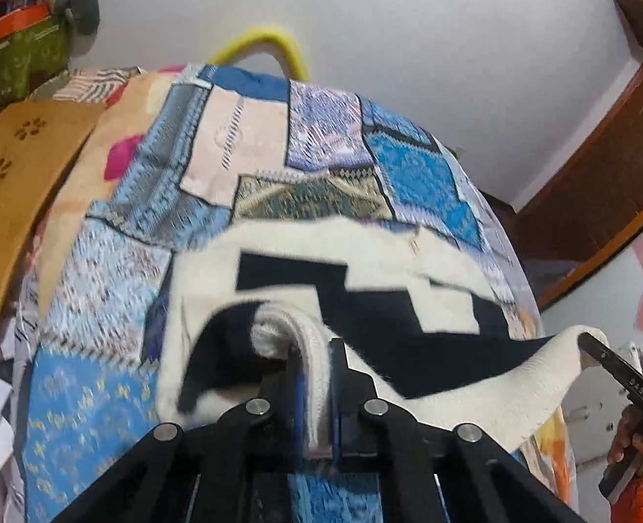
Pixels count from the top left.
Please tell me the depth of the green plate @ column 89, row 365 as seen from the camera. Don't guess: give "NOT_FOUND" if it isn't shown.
NOT_FOUND
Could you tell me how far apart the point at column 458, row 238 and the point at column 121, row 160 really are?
23.4 inches
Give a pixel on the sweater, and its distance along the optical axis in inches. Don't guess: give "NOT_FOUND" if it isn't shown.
column 416, row 349, 9.8 inches
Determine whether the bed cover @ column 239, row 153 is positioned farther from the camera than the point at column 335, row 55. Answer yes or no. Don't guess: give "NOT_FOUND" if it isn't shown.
no
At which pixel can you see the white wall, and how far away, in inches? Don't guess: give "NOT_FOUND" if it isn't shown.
column 440, row 55, 45.9 inches
